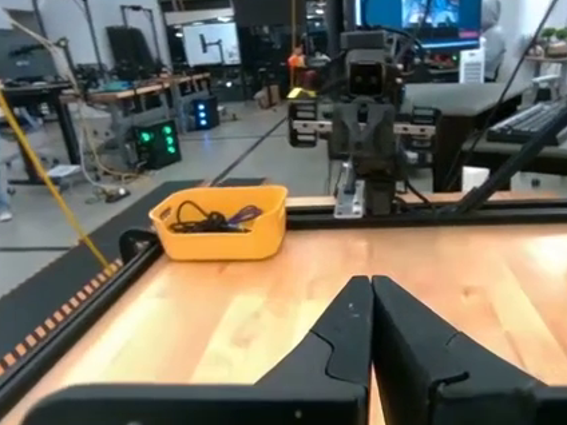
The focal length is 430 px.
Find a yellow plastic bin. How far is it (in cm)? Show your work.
Position in the image: (254, 245)
Endpoints: (154, 223), (285, 223)
Size in pixels = 285 - 154 = 131 px
True size: about 19.8 cm
Distance from the camera = focal length * true size / size in pixels = 430 * 19.8 / 131 = 65.0 cm
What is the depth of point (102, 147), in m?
4.658
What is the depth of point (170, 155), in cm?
491.9
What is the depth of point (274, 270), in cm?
63.9
